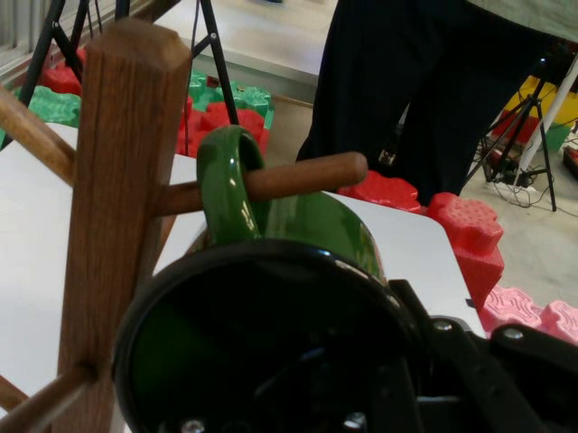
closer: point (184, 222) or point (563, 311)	Point (184, 222)
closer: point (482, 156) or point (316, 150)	Point (316, 150)
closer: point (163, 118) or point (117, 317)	Point (163, 118)
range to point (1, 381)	0.226 m
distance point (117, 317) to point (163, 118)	0.070 m
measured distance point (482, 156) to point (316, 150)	1.651 m
